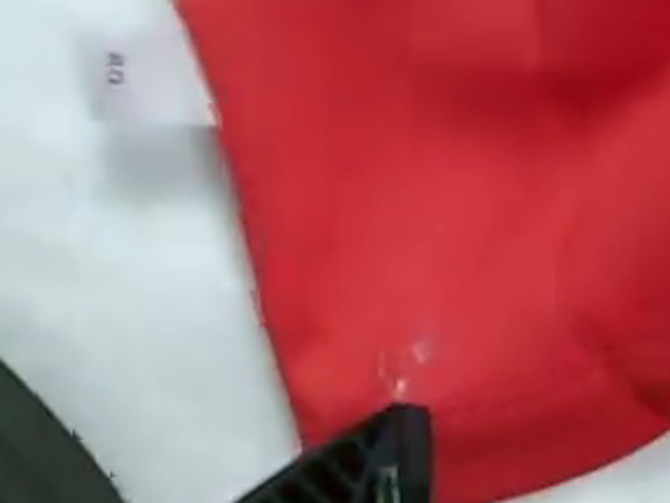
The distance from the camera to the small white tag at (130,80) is 15.4cm.
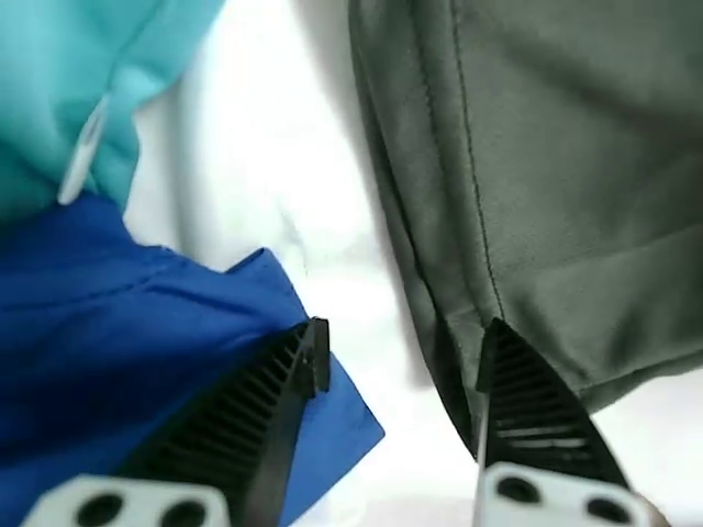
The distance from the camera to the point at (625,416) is 18.6cm.
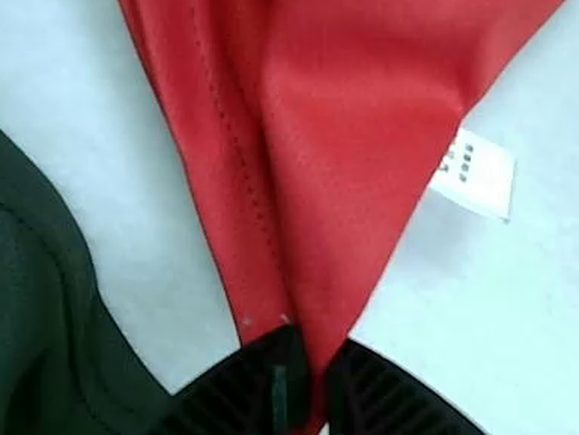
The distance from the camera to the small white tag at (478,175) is 13.9cm.
